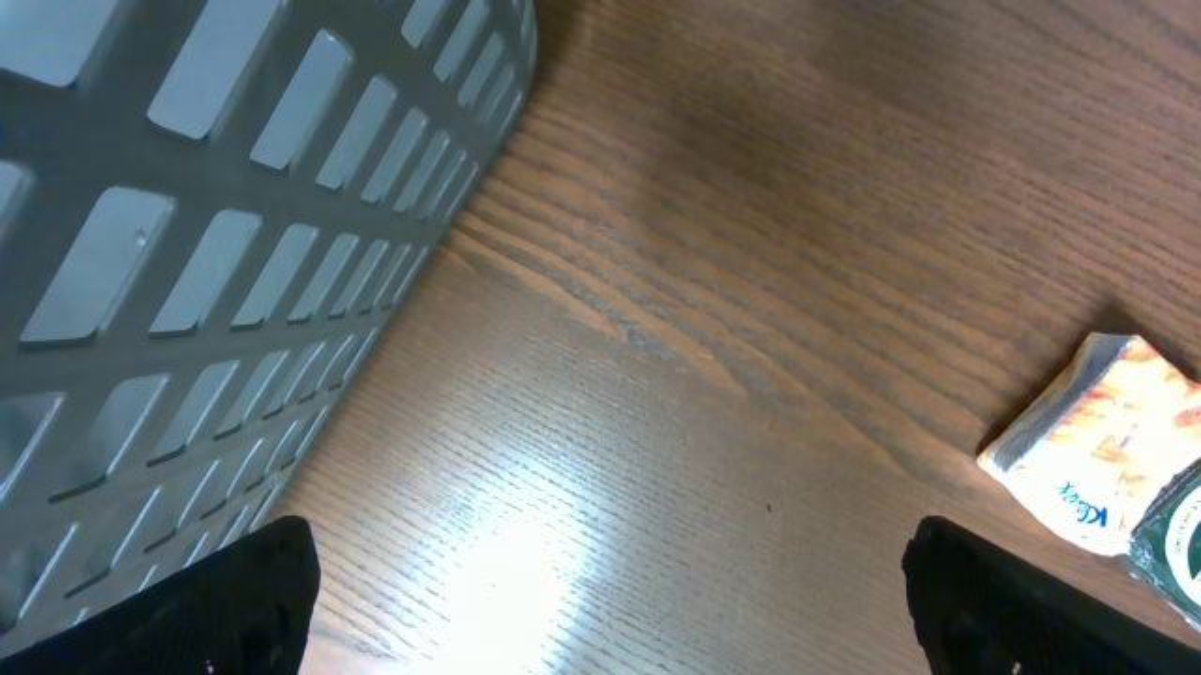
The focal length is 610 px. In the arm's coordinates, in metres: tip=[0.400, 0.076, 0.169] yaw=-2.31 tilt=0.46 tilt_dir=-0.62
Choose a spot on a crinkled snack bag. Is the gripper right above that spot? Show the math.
Crinkled snack bag: pixel (1102, 441)
Where the gripper would land: (627, 412)
Error right in the image: about 0.184 m
Error up in the image: about -0.004 m
Image right, in the arm's axes = (cos(yaw), sin(yaw)) = (cos(-2.31), sin(-2.31)) = (-0.674, -0.739)
Image up, in the arm's axes = (-sin(yaw), cos(yaw)) = (0.739, -0.674)
Move = error right * image right + error up * image up = 0.184 * (-0.674, -0.739) + (-0.004) * (0.739, -0.674) = (-0.127, -0.133) m
Target = tip + move = (0.400, 0.076) + (-0.127, -0.133) = (0.273, -0.057) m
Length of the move = sqrt((-0.127)^2 + (-0.133)^2) = 0.184 m
Lined up (within 0.02 m)? 0.184 >= 0.02, so no
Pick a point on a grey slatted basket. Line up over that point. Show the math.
Grey slatted basket: pixel (252, 139)
Where the gripper would land: (627, 412)
Error right in the image: about -0.068 m
Error up in the image: about 0.070 m
Image right, in the arm's axes = (cos(yaw), sin(yaw)) = (cos(-2.31), sin(-2.31)) = (-0.674, -0.739)
Image up, in the arm's axes = (-sin(yaw), cos(yaw)) = (0.739, -0.674)
Move = error right * image right + error up * image up = -0.068 * (-0.674, -0.739) + 0.070 * (0.739, -0.674) = (0.098, 0.003) m
Target = tip + move = (0.400, 0.076) + (0.098, 0.003) = (0.498, 0.079) m
Length of the move = sqrt(0.098^2 + 0.003^2) = 0.098 m
Lined up before moving (within 0.02 m)? 0.098 >= 0.02, so no
